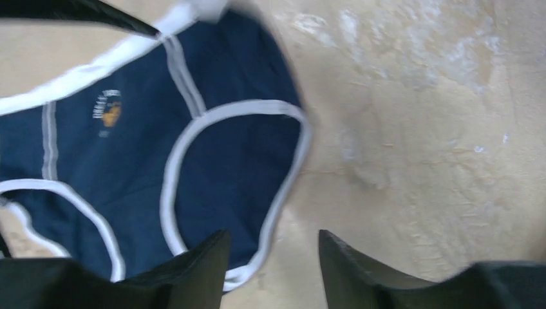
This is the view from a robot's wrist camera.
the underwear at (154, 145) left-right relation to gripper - Left.
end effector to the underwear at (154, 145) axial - 8.3 centimetres.
